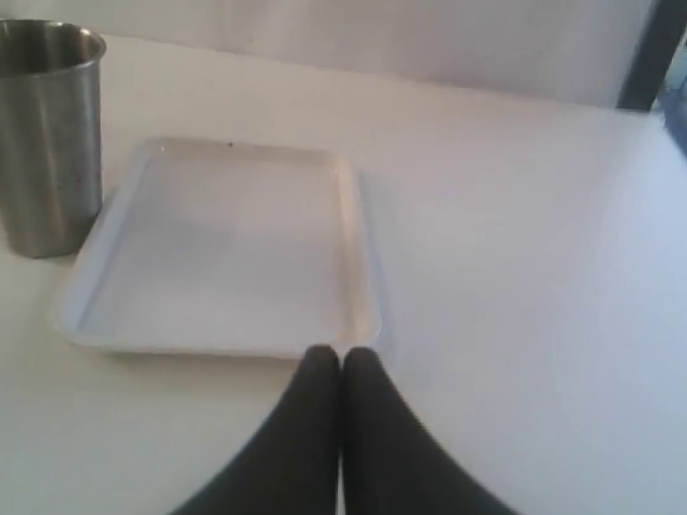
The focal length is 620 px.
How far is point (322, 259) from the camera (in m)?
0.428
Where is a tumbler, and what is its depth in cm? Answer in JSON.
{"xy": [28, 133], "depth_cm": 33.0}
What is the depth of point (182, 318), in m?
0.364
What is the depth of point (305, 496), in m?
0.070
